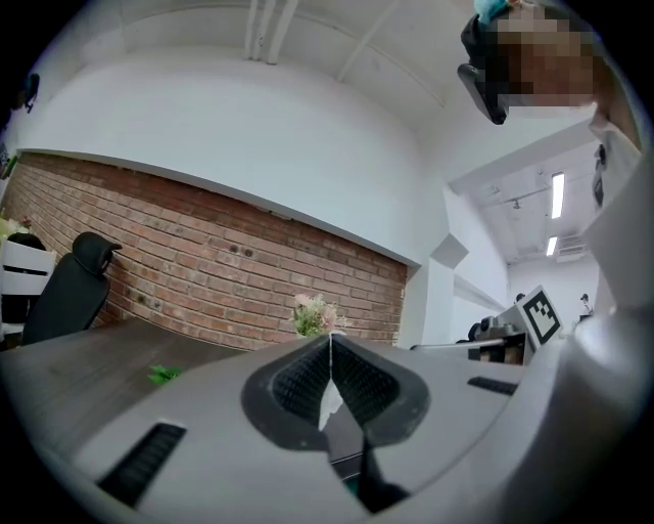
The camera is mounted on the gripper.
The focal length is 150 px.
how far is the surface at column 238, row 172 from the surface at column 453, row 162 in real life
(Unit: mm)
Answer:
Straight line: 1510mm.
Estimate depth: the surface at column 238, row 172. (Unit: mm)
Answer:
Its depth is about 570mm.
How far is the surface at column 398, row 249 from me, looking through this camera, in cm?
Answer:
91.1cm, roughly.
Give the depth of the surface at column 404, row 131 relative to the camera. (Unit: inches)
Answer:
It's roughly 50.0in from the lens.
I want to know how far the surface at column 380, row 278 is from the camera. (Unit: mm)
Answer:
Depth: 991mm.
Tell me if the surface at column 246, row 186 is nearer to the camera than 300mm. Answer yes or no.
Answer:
no
